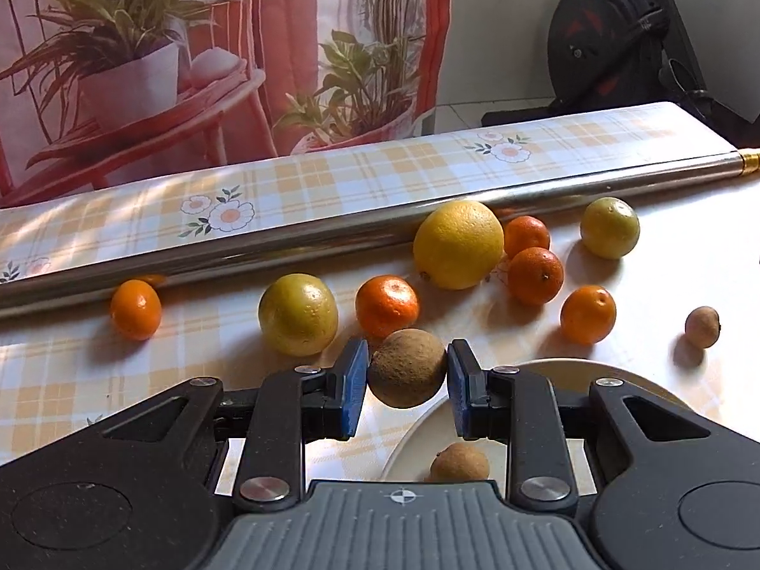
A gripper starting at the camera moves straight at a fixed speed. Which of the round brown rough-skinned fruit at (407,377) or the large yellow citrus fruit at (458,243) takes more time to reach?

The large yellow citrus fruit.

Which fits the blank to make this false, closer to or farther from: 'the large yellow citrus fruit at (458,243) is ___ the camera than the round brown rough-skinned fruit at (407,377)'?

Closer to.

